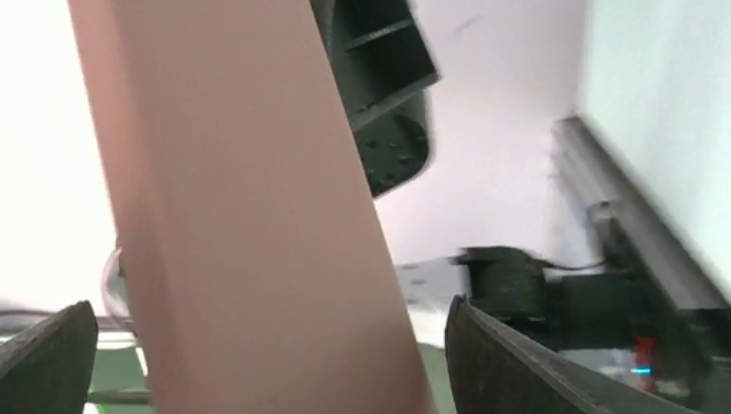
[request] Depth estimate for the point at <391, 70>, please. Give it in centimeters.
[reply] Around 22.2 centimeters
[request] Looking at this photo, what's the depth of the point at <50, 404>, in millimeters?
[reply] Around 106 millimeters
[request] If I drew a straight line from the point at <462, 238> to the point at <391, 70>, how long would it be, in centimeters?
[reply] Around 67.2 centimeters
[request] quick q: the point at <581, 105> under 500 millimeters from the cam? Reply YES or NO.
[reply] NO
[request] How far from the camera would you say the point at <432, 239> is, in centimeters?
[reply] Around 87.8 centimeters
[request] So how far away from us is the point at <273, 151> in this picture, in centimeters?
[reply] Around 12.6 centimeters
